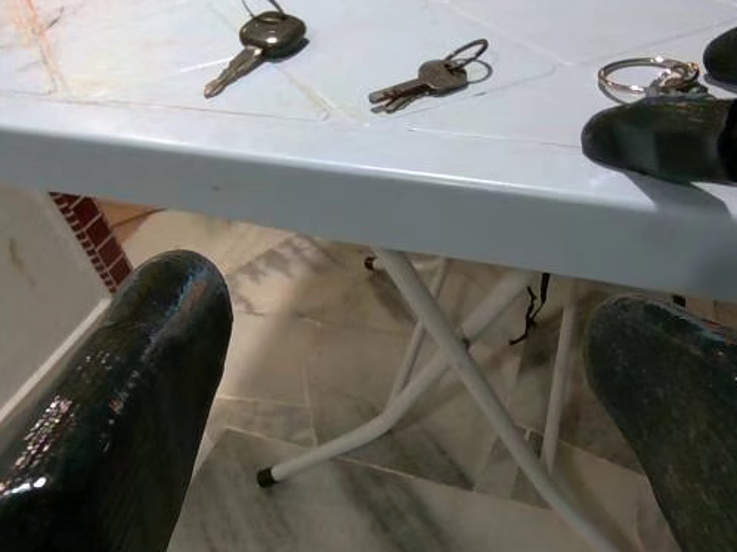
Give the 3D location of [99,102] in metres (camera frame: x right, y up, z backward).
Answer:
(-0.148, 0.096, -0.332)

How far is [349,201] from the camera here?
0.877 ft

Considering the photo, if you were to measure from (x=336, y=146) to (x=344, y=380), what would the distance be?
817 millimetres

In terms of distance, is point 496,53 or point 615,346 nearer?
point 615,346

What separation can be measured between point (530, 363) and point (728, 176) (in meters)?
0.862

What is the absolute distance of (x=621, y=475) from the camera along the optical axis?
882 mm

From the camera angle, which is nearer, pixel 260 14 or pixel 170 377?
pixel 170 377

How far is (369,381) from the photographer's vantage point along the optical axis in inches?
41.05

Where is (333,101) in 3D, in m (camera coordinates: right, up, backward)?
(-0.017, 0.086, -0.296)

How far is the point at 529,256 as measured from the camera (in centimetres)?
24.9

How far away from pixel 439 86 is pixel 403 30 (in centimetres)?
7.8

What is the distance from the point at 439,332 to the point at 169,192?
1.193 feet

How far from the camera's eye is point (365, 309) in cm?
116.2

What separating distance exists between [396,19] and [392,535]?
2.416 feet

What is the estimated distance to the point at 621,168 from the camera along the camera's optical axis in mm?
228

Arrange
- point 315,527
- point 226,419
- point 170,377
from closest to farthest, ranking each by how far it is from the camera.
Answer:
1. point 170,377
2. point 315,527
3. point 226,419

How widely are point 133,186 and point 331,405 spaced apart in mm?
752

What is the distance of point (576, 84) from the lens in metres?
0.276

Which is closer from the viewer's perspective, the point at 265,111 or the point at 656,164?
the point at 656,164

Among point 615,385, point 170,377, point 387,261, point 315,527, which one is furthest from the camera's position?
point 315,527

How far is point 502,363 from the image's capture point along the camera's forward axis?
1030mm

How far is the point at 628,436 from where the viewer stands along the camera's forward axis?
9.2 centimetres

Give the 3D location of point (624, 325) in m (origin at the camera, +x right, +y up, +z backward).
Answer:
(0.041, -0.008, -0.096)
